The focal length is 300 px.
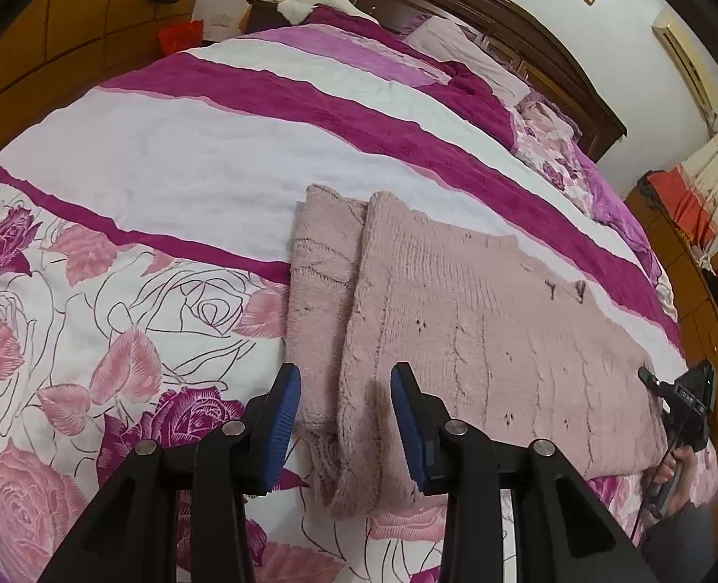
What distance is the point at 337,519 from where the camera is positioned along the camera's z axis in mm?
109

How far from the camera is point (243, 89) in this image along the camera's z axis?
0.304 metres

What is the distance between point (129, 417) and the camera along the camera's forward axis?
0.321ft

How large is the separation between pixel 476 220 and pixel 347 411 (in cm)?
25.9

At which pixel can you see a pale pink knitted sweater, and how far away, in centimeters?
(469, 317), 19.8 centimeters

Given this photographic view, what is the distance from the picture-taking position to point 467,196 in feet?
1.075

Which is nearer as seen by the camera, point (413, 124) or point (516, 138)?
point (413, 124)

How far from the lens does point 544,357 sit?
21.4 cm

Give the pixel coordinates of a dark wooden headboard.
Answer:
[492,19]

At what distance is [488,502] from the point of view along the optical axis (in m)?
0.049

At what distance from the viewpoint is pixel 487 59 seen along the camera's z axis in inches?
44.24

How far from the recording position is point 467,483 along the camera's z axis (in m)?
0.055

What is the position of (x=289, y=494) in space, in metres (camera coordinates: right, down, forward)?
(-0.030, 0.091, 0.110)

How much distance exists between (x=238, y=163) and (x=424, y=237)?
16.1 cm

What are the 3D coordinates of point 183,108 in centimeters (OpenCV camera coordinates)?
(-18.8, -20.0, 24.0)

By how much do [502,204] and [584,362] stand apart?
230 mm

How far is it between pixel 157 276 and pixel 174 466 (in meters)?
0.119

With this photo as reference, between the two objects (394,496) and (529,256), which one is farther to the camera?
(529,256)

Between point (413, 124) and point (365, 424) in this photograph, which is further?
point (413, 124)
